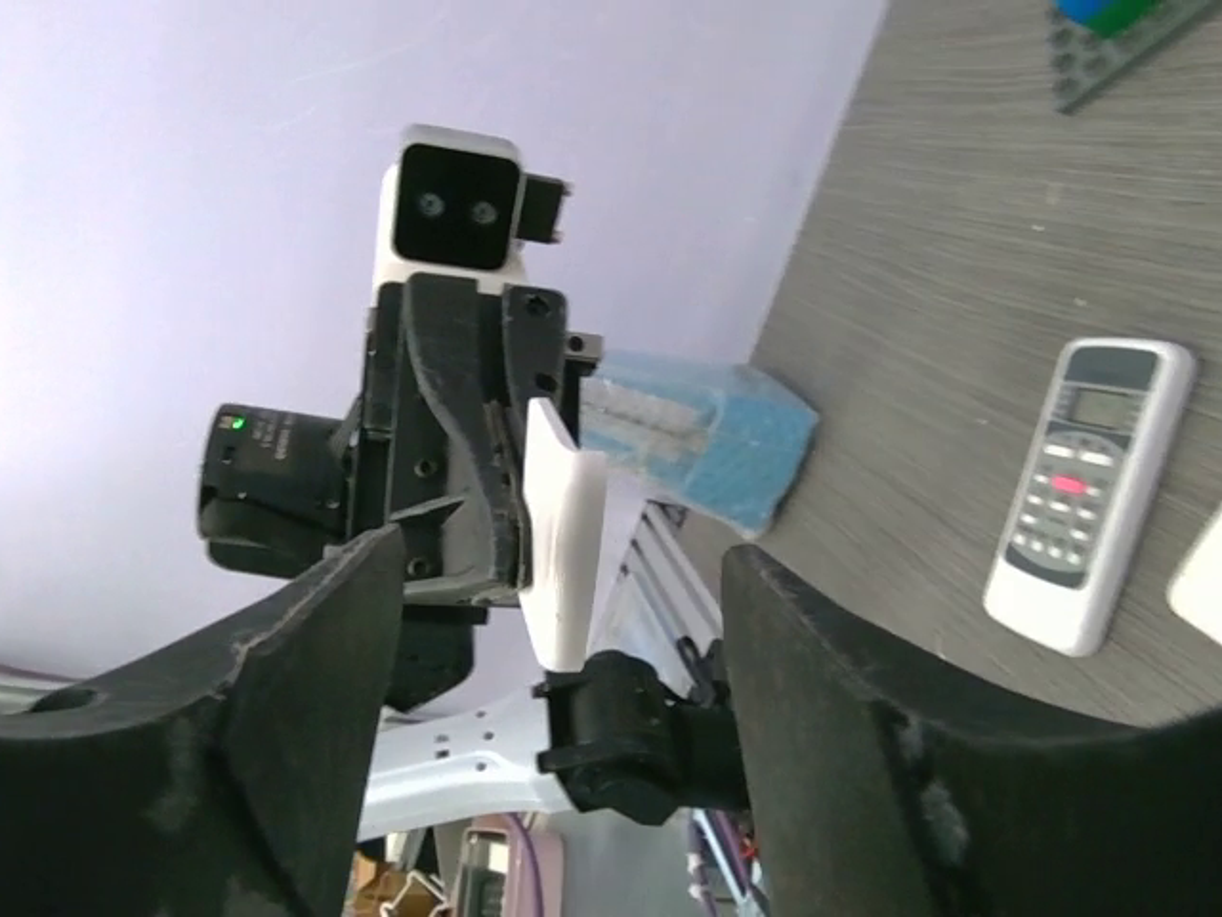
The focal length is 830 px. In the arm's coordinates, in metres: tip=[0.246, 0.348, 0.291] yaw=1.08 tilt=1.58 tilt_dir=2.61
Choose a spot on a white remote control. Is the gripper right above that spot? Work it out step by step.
White remote control: pixel (1119, 390)
Where the gripper would land: (580, 560)
Error right in the image ≈ -0.015 m (as if seen from straight overhead; perspective puts the point's pixel right of the landing spot)
Error up in the image ≈ 0.160 m
Image right, in the arm's axes = (cos(yaw), sin(yaw)) = (cos(1.08), sin(1.08)) = (0.471, 0.882)
Image up, in the arm's axes = (-sin(yaw), cos(yaw)) = (-0.882, 0.471)
Move = error right × image right + error up × image up = -0.015 × (0.471, 0.882) + 0.160 × (-0.882, 0.471) = (-0.148, 0.062) m
New position = tip + move = (0.246, 0.348) + (-0.148, 0.062) = (0.098, 0.410) m
Distance to move = √((-0.148)² + 0.062²) = 0.160 m
Lined up (within 0.02 m)? 0.160 ≥ 0.02, so no
